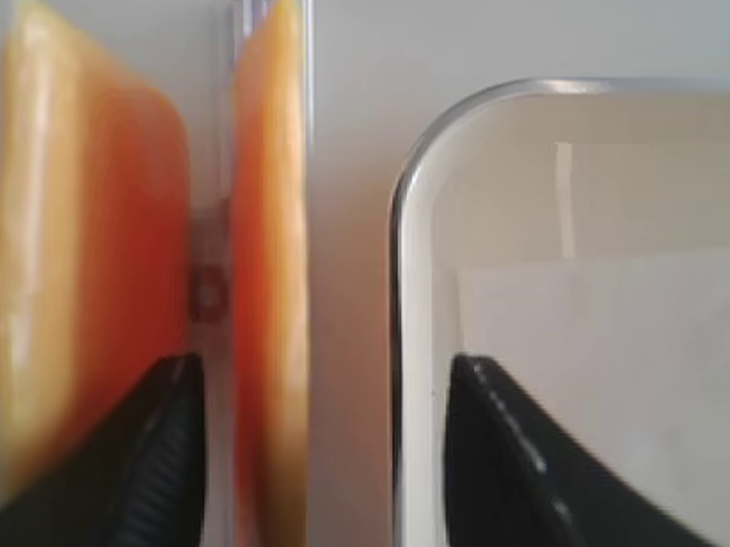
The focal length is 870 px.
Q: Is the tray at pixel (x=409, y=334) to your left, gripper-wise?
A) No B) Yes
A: A)
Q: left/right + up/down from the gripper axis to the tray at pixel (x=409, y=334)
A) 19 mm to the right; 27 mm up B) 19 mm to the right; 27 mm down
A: B)
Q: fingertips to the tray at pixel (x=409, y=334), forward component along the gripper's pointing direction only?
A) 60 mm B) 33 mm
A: A)
